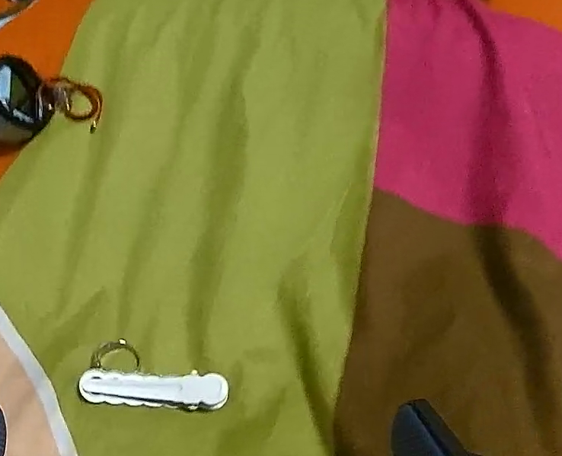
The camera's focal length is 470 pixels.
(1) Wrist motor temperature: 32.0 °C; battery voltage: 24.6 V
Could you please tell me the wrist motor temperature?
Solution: The wrist motor temperature is 32.0 °C.
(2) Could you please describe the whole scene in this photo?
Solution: The photo looks down on a fabric surface with large patches of green, pink, brown and orange. A small white object with a scalloped edge and a metal ring rests on the green part, and a dark rounded object with an orange-brown cord loop is partly visible at the left. Another dark shape pokes in at the bottom edge.
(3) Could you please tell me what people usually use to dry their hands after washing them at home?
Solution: A hand towel
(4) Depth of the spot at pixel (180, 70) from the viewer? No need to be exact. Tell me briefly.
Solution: Close to 11 in.
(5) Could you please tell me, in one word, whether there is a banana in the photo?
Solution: No
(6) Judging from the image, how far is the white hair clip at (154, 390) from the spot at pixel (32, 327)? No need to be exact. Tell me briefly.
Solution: Roughly 3 in in a straight line.
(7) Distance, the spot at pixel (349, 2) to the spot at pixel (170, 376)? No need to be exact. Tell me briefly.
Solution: Roughly 10 in in a straight line.
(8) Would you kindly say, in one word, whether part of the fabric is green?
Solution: Yes
